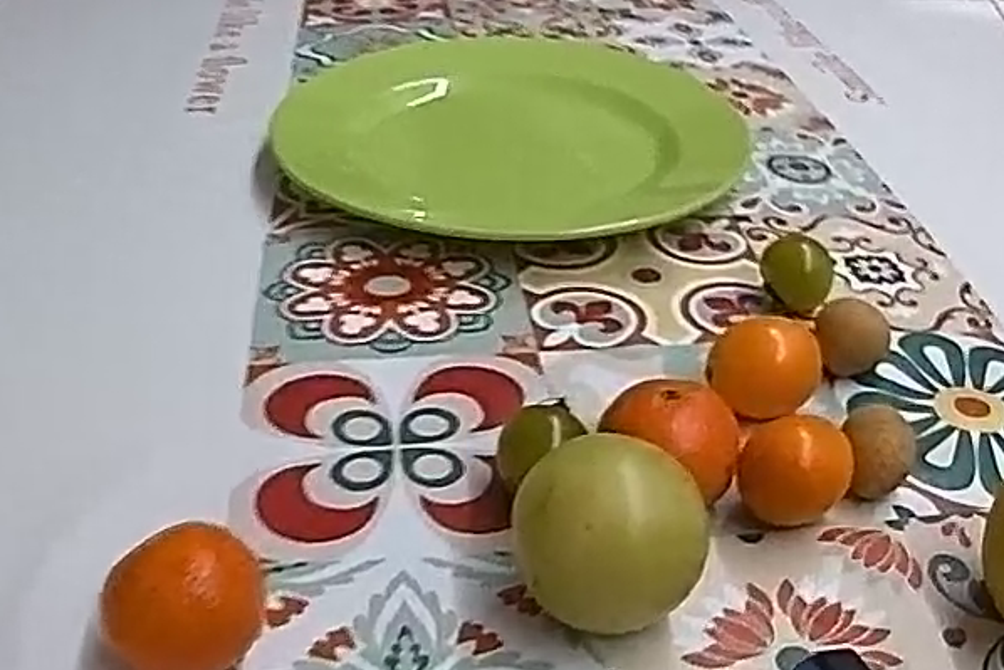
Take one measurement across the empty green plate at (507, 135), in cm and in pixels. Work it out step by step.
Actual size ≈ 22.0 cm
Edge pixels: (266, 140), (753, 140)
Size in pixels = 753 - 266 = 487 px
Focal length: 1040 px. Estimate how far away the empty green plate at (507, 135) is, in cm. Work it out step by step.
Depth = focal length * actual size / size in pixels = 1040 * 22.0 / 487 = 47.0 cm
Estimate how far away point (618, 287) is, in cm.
38.0
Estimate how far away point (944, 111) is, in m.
0.517
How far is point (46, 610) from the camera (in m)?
0.270
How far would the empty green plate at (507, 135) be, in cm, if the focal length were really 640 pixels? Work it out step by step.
Depth = focal length * actual size / size in pixels = 640 * 22.0 / 487 = 28.9 cm
